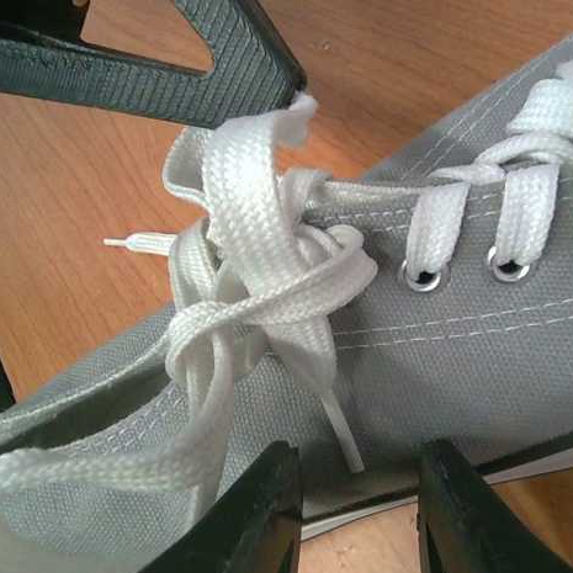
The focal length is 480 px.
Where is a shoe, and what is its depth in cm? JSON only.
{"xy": [520, 292], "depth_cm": 8.9}
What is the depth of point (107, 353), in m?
0.119
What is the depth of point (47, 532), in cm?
10.5
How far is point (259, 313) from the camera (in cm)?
7.8
